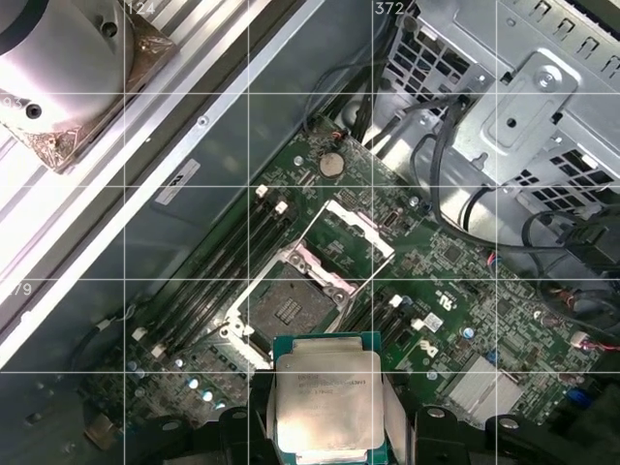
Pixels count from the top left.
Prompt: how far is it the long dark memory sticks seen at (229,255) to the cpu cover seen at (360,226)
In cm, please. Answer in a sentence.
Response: The distance separating the long dark memory sticks seen at (229,255) and the cpu cover seen at (360,226) is roughly 11.0 cm.

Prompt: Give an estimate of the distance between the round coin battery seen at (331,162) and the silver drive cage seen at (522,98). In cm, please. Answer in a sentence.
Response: The distance of the round coin battery seen at (331,162) from the silver drive cage seen at (522,98) is about 14.0 cm.

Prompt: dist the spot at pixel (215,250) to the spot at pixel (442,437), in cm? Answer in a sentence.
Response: As the crow flies, the spot at pixel (215,250) to the spot at pixel (442,437) is 24.5 cm.

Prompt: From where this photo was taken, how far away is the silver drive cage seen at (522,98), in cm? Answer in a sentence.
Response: The camera's distance to the silver drive cage seen at (522,98) comes out to 23.8 cm.

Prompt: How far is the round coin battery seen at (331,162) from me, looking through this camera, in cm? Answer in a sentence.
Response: The range from the camera to the round coin battery seen at (331,162) is 31.4 cm.

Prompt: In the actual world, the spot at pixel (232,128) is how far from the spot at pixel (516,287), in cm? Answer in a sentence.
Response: The straight-line distance between the spot at pixel (232,128) and the spot at pixel (516,287) is 25.4 cm.

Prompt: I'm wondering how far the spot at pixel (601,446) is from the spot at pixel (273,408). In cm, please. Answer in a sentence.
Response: In the real scene, the spot at pixel (273,408) and the spot at pixel (601,446) are separated by 24.7 cm, point to point.

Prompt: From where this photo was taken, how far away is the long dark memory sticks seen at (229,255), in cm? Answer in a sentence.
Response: The range from the camera to the long dark memory sticks seen at (229,255) is 31.4 cm.

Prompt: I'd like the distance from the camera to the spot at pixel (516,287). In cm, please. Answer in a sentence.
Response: The spot at pixel (516,287) sits 31.0 cm from the camera.

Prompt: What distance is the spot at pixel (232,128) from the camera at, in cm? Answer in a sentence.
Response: The spot at pixel (232,128) appears at a camera distance of 20.9 cm.

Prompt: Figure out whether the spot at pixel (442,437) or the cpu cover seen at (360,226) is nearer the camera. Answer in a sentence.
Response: Of the spot at pixel (442,437) and the cpu cover seen at (360,226), the one nearer the lens is the spot at pixel (442,437).

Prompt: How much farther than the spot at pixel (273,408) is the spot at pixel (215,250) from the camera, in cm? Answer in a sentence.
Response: Seen from the camera, the spot at pixel (215,250) lies further off than the spot at pixel (273,408) by about 16.9 cm.

